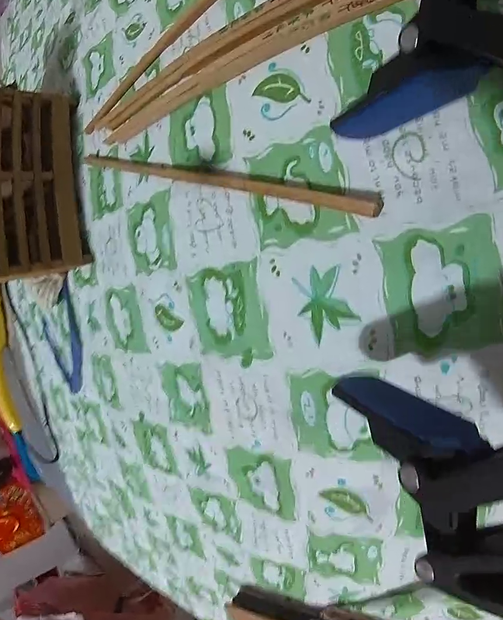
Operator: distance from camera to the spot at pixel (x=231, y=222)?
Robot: about 15.9 centimetres
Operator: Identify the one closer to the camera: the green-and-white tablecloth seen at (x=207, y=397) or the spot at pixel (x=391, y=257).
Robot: the spot at pixel (x=391, y=257)
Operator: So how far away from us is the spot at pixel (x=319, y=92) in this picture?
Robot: about 11.9 centimetres
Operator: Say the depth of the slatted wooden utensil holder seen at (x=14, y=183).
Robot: about 19.8 centimetres
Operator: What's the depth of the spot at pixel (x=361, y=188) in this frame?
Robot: about 12.0 centimetres
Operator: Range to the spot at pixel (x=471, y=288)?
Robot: about 10.3 centimetres
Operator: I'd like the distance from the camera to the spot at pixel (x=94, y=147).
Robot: about 21.9 centimetres
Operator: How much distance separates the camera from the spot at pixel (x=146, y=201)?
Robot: about 19.4 centimetres
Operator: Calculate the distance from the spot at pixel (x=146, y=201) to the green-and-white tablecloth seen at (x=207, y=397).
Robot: about 11.6 centimetres
